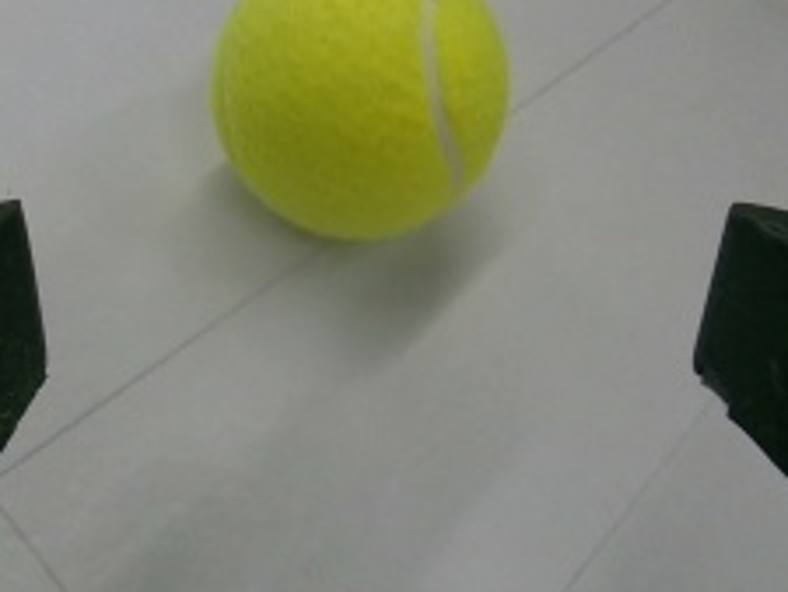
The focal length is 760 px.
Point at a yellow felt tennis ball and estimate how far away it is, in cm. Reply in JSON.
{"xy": [362, 57], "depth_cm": 14.2}
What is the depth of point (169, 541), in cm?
14.5
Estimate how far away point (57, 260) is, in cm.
17.6
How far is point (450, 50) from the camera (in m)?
0.146
